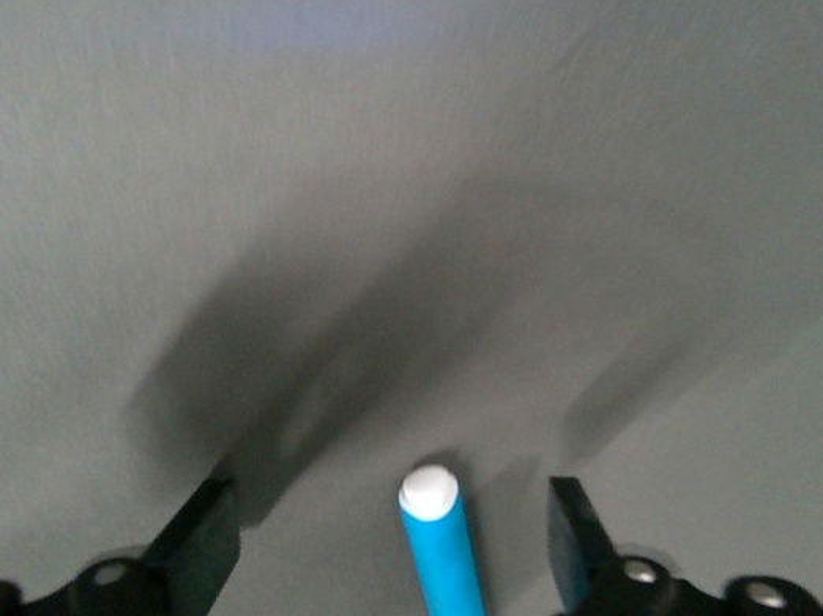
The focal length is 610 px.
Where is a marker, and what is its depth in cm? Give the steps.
Location: (440, 564)
Edge pixels: (417, 574), (474, 562)
Size in the image = √((474 − 417)² + (574 − 562)²) = 58 px
Actual size ≈ 1.6 cm
Depth = focal length × actual size / size in the image = 610 × 1.6 / 58 = 16.8 cm
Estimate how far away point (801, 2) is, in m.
0.135
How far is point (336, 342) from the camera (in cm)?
14.2
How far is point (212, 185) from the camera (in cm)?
12.2
